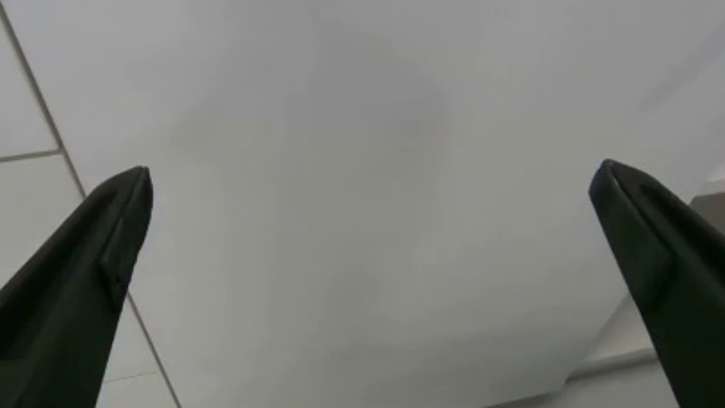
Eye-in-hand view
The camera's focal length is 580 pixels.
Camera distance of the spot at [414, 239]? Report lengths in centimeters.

35.3 cm

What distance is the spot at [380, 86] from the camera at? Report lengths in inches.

10.3 in

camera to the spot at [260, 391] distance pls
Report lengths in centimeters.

45.5 cm

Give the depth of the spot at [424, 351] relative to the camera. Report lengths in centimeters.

47.4 cm

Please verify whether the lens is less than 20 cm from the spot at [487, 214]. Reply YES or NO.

NO

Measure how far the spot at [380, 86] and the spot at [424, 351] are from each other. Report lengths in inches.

10.9 in

